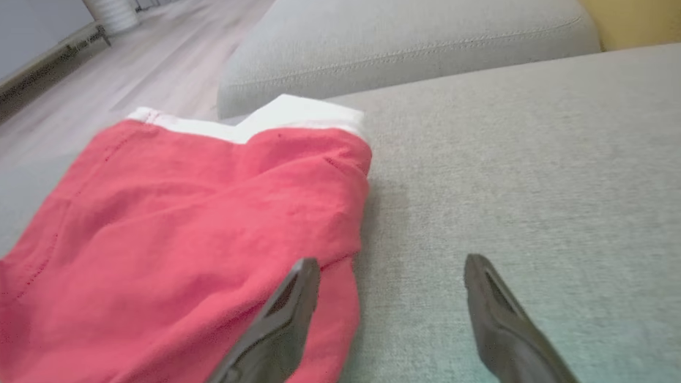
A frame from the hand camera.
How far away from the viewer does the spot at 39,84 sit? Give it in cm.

Close to 246.7 centimetres.

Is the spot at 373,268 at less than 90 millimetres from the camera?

no

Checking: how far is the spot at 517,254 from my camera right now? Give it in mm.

Roughly 145 millimetres from the viewpoint.

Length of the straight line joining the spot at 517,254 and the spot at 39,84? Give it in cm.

It's about 307.9 centimetres.

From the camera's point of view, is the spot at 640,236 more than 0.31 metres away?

no

